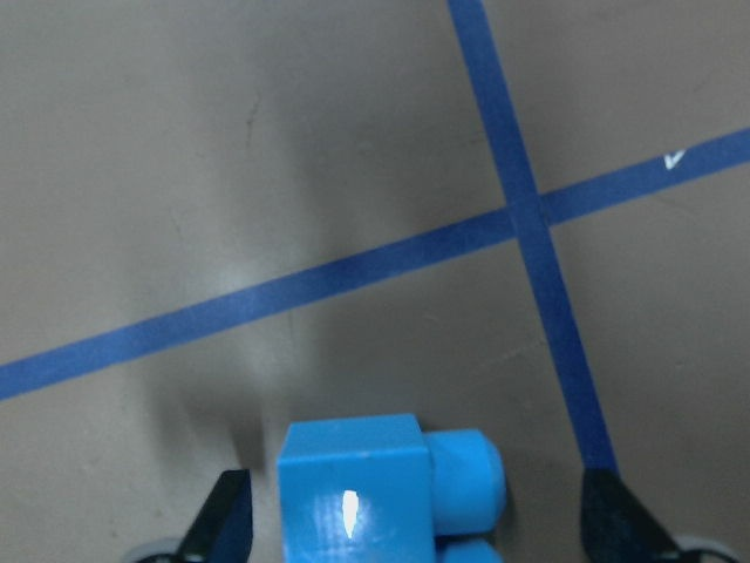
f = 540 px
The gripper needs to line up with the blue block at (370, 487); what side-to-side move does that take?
left 14 millimetres

